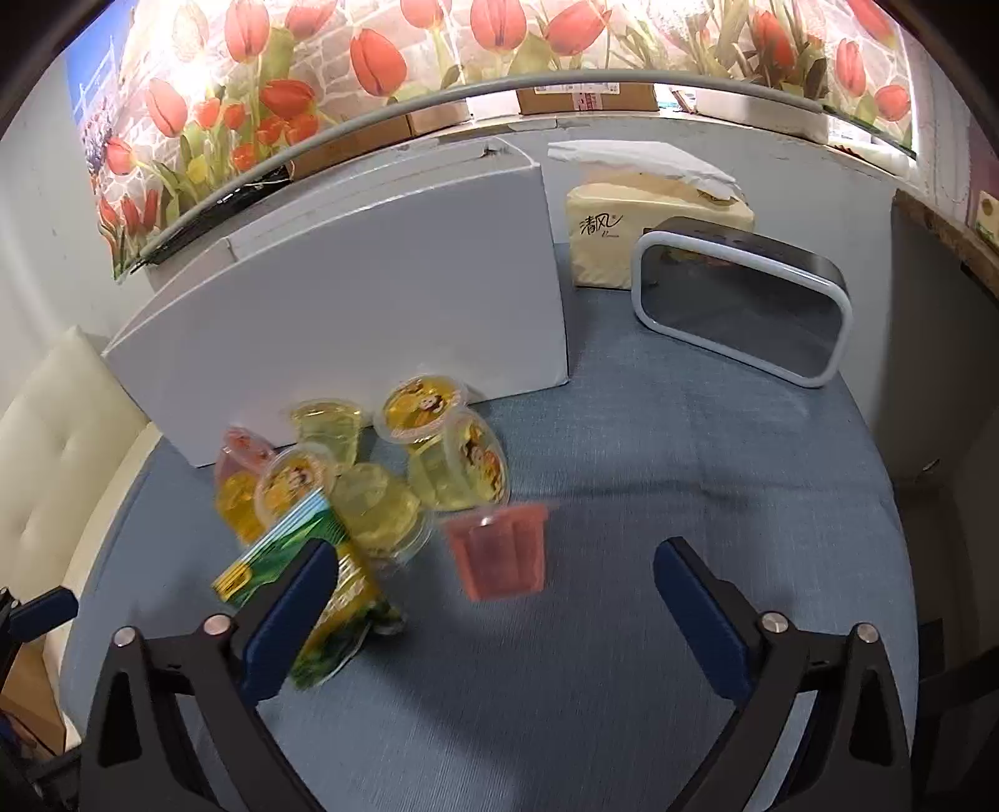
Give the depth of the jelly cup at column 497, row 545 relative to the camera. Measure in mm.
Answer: Close to 124 mm.
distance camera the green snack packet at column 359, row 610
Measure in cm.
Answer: 12.3 cm from the camera.
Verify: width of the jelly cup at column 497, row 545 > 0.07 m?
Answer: No.
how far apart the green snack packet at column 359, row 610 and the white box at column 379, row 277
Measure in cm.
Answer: Close to 13.5 cm.
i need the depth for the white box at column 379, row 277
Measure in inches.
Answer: I'd estimate 6.0 in.
